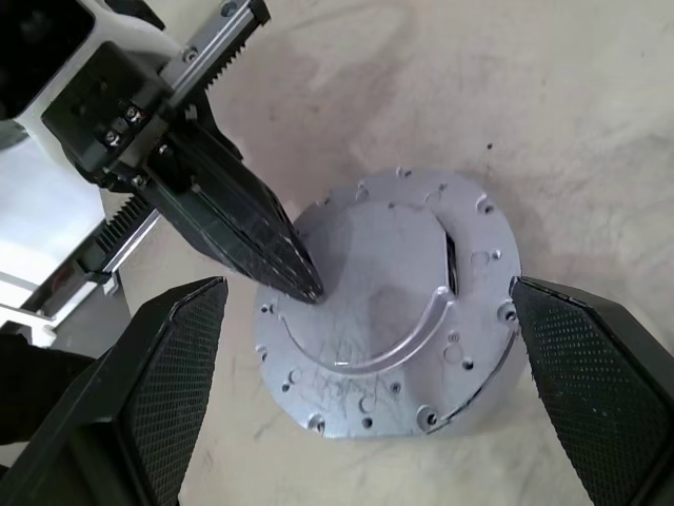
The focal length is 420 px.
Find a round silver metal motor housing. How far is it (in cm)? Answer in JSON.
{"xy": [411, 348], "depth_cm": 12.2}
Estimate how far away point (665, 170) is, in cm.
13.1
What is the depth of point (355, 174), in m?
0.198
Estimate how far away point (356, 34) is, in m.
0.242
